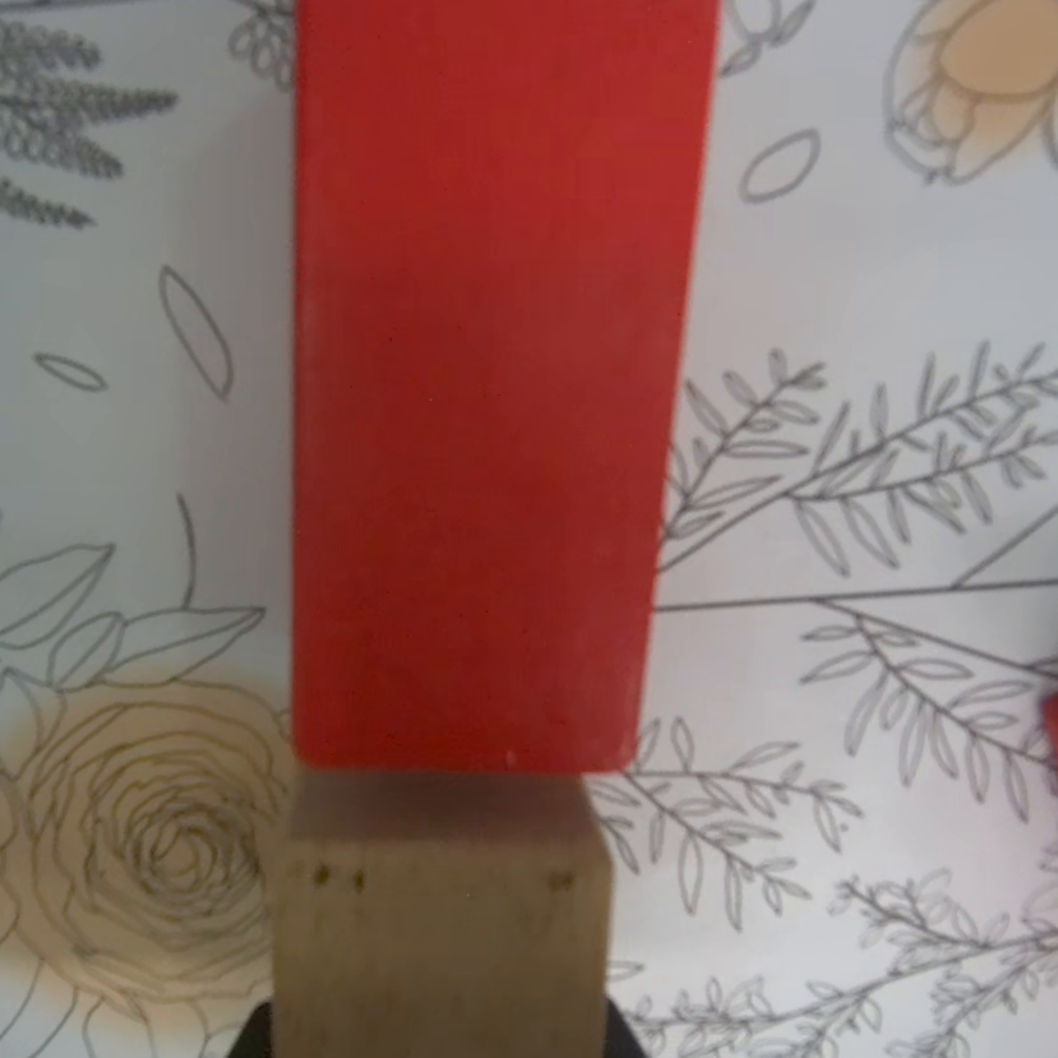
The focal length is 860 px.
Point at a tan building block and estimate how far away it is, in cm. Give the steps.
Pixel: (442, 985)
Edge pixels: (272, 1047), (603, 1047)
Size in the image = 603 - 272 = 331 px
Physical size ≈ 2.8 cm
Depth = focal length · physical size / size in the image = 860 · 2.8 / 331 = 7.3 cm
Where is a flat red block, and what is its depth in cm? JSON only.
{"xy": [495, 349], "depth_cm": 6.1}
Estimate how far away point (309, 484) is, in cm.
6.4
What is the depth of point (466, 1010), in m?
0.072
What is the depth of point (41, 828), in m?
0.102
